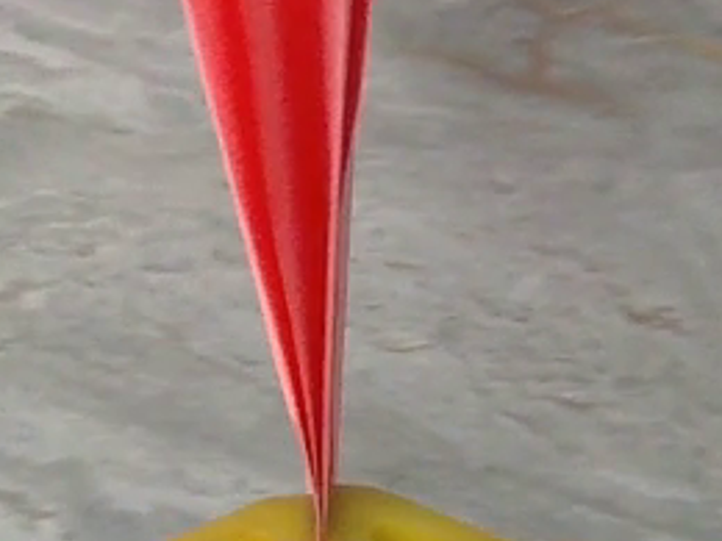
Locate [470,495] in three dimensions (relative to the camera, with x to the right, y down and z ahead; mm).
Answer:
(21, 43, 220)

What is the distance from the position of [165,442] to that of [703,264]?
115mm

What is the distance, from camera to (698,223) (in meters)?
0.21

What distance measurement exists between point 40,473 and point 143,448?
26mm

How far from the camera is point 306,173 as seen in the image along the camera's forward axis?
79 millimetres

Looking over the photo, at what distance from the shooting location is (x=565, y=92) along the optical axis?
21.1 centimetres

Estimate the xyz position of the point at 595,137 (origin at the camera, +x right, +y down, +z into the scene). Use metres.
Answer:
(0.045, -0.026, 0.210)

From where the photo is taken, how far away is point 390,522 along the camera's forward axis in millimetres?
87

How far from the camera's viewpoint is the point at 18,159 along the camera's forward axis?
24.0 centimetres

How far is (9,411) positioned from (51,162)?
0.06 metres

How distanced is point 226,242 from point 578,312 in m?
0.07

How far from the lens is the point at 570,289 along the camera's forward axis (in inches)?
8.38

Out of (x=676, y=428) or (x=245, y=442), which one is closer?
(x=676, y=428)

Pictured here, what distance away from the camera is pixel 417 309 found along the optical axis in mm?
220

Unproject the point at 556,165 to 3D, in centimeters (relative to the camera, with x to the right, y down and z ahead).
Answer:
(3.8, -2.1, 21.2)

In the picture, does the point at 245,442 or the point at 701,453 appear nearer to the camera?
the point at 701,453

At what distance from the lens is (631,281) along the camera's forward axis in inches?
8.27

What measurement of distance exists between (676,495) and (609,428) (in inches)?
0.65

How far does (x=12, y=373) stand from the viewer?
0.24m

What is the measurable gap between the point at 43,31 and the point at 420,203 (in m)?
0.09
